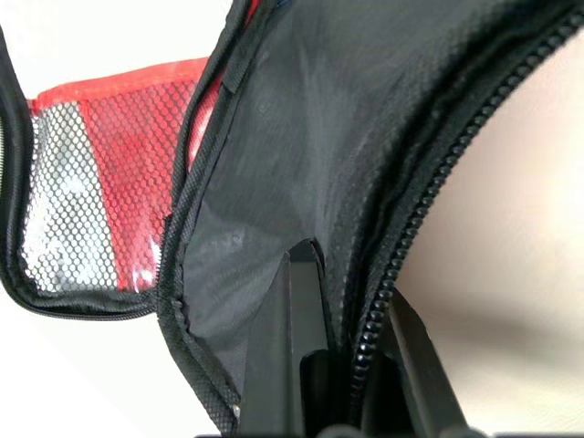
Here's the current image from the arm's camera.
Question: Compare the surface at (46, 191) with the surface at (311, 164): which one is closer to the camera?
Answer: surface at (311, 164)

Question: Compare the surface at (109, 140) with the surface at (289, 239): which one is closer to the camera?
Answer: surface at (289, 239)

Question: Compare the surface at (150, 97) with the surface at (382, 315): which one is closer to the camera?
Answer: surface at (382, 315)

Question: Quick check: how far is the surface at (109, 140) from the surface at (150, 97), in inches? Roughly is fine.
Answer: 1

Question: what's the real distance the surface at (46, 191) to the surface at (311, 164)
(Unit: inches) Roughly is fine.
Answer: 5

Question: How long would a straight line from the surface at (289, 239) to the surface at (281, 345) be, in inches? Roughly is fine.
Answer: 2

